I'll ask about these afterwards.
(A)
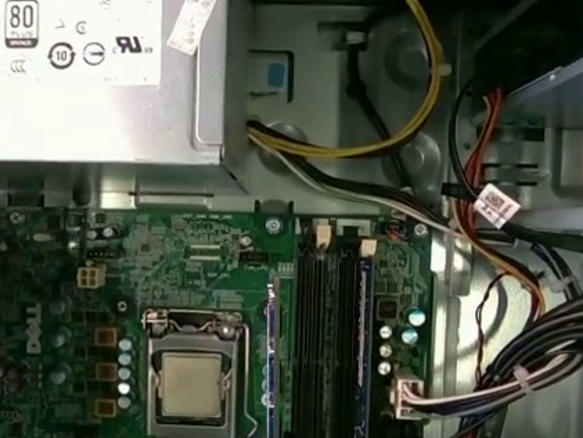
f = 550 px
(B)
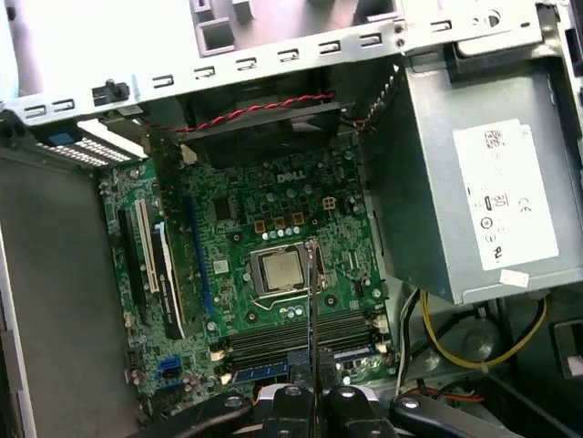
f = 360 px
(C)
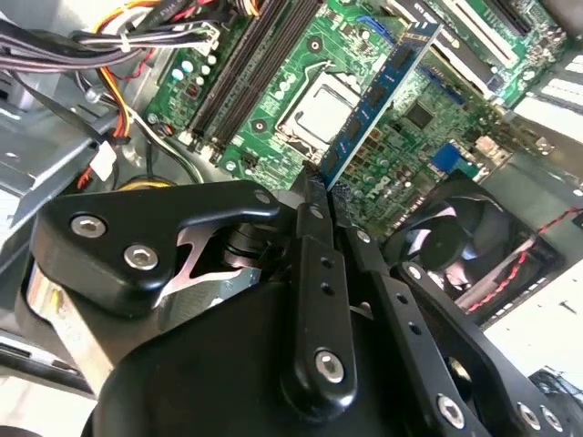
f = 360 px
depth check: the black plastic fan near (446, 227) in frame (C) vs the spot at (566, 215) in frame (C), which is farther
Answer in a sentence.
Between the black plastic fan near (446, 227) in frame (C) and the spot at (566, 215) in frame (C), the object deeper in the scene is the black plastic fan near (446, 227) in frame (C).

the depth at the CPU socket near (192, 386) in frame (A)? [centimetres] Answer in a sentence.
Relative to the camera, the CPU socket near (192, 386) in frame (A) sits at a depth of 26.8 centimeters.

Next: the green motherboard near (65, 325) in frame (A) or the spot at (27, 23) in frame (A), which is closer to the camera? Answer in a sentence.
Looking at the green motherboard near (65, 325) in frame (A) and the spot at (27, 23) in frame (A), what sits nearer the lens is the spot at (27, 23) in frame (A).

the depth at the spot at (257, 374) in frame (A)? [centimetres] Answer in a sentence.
The z-distance from the camera to the spot at (257, 374) in frame (A) is 27.5 centimeters.

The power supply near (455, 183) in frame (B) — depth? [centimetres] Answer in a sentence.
Looking through the camera, the power supply near (455, 183) in frame (B) is about 19.8 centimeters away.

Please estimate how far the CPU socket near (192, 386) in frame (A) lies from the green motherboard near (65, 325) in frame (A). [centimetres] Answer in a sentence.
From the CPU socket near (192, 386) in frame (A) to the green motherboard near (65, 325) in frame (A) it is 7.3 centimeters.

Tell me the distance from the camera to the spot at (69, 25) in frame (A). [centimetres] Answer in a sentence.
The depth of the spot at (69, 25) in frame (A) is 13.4 centimeters.

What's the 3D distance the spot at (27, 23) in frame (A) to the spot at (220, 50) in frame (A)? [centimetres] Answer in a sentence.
In the real scene, the spot at (27, 23) in frame (A) and the spot at (220, 50) in frame (A) are separated by 4.9 centimeters, point to point.

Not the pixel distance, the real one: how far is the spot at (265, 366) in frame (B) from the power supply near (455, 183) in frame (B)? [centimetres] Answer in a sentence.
The power supply near (455, 183) in frame (B) lies at a distance from the spot at (265, 366) in frame (B) of about 22.8 centimeters.

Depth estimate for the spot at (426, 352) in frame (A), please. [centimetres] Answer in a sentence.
Relative to the camera, the spot at (426, 352) in frame (A) sits at a depth of 27.6 centimeters.

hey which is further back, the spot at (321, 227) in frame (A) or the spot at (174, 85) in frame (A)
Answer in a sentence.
Of the two, the spot at (321, 227) in frame (A) and the spot at (174, 85) in frame (A), the farther is the spot at (321, 227) in frame (A).

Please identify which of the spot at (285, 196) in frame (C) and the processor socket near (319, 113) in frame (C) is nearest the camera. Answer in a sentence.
Checking the spot at (285, 196) in frame (C) against the processor socket near (319, 113) in frame (C), the one with less depth is the spot at (285, 196) in frame (C).

